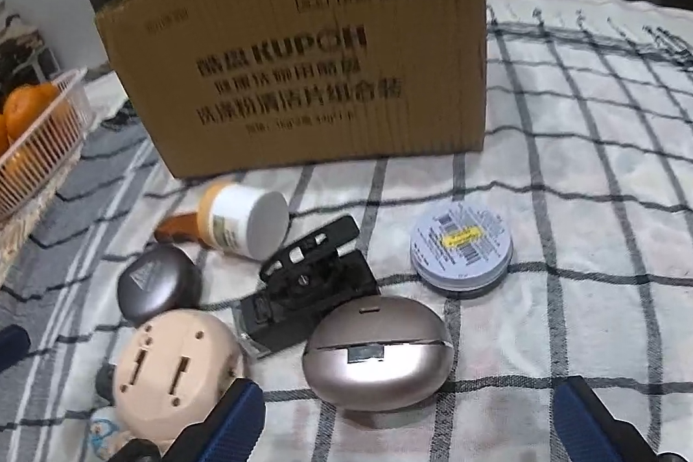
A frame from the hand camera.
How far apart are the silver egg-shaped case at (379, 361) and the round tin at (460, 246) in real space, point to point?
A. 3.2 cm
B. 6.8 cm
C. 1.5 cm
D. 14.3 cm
B
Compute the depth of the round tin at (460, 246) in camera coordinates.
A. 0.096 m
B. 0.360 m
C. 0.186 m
C
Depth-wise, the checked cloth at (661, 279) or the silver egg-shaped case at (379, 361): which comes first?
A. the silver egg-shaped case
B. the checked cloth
A
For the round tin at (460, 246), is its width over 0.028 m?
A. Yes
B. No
A
